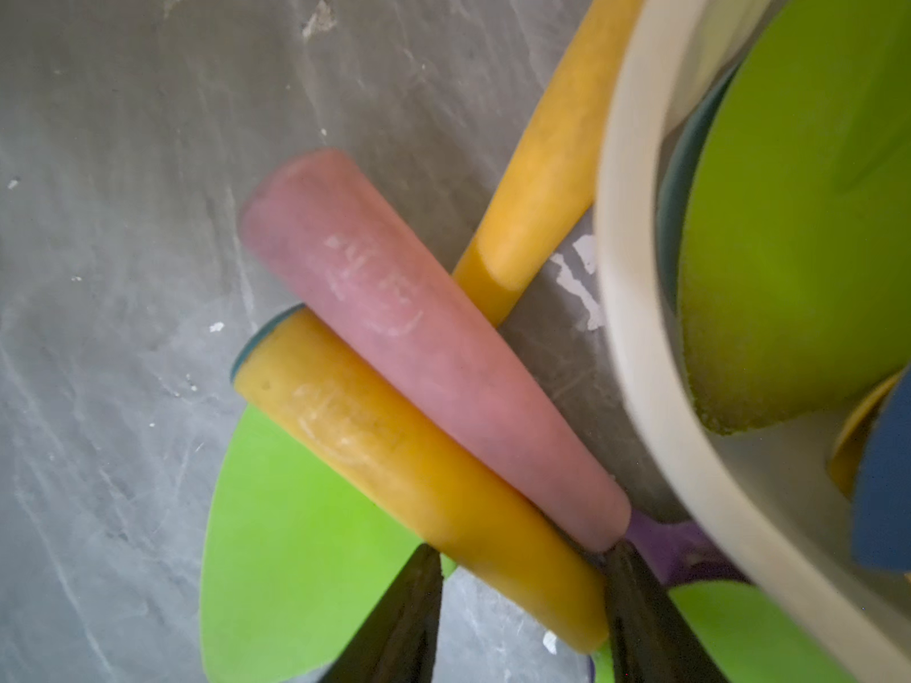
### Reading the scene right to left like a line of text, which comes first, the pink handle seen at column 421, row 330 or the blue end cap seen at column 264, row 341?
the pink handle

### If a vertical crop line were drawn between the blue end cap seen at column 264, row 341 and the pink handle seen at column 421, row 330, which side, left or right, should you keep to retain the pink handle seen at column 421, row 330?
right

